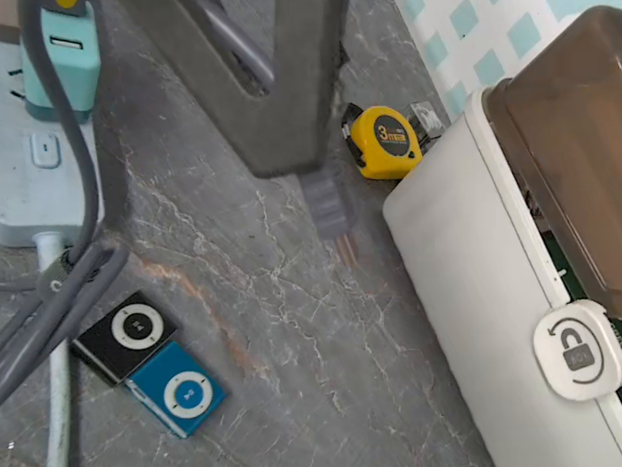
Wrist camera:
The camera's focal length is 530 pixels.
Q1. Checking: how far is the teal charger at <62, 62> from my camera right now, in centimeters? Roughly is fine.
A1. I'd estimate 29cm.

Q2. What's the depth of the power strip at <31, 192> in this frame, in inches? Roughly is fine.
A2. 12in.

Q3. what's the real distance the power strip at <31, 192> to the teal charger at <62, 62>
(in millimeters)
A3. I'd say 59mm.

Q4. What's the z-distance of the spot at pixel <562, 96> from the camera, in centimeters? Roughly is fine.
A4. The camera is 27cm from the spot at pixel <562, 96>.

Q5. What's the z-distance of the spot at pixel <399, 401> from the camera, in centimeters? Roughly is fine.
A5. Close to 36cm.

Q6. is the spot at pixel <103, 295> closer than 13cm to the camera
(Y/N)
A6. N.

